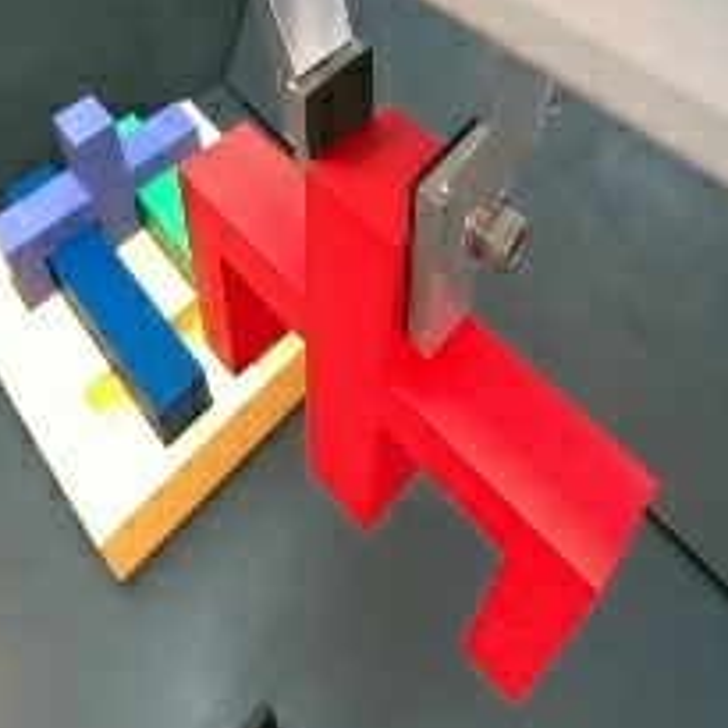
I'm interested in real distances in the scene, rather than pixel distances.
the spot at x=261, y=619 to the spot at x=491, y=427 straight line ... 27 centimetres.
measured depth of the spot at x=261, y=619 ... 36 centimetres.
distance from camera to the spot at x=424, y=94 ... 49 centimetres.
